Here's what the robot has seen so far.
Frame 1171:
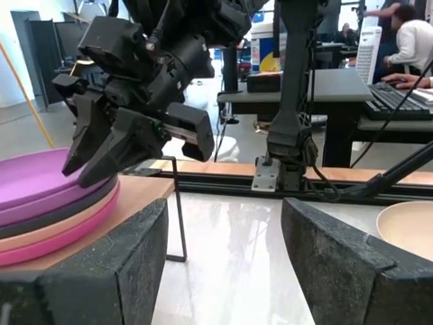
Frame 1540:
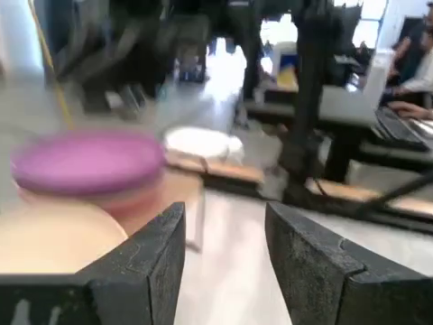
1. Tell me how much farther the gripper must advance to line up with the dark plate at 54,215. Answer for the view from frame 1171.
About 0.131 m.
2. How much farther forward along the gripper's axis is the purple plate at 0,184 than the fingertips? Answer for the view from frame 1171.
About 0.220 m.
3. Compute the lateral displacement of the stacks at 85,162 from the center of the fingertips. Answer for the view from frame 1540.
0.164 m to the left.
